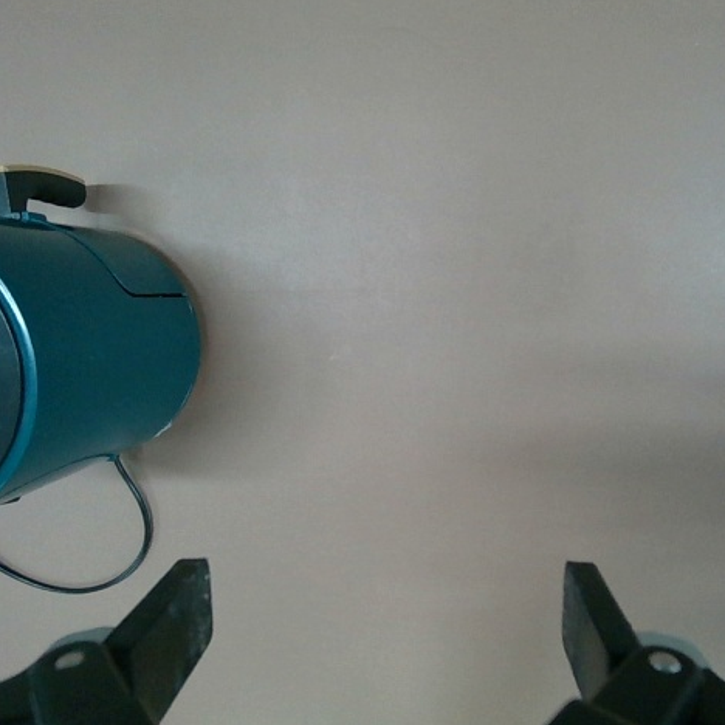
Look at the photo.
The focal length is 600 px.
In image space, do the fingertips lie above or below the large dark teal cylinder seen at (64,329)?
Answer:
The fingertips appear below the large dark teal cylinder seen at (64,329) in the picture.
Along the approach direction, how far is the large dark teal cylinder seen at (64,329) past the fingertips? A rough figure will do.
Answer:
25cm from the fingertips.
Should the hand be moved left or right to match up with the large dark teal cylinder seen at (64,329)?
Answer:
Left, judging by the image.
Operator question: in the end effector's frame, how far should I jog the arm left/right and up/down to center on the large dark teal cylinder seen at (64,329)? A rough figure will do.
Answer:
Move 24cm to the left and 7cm up.
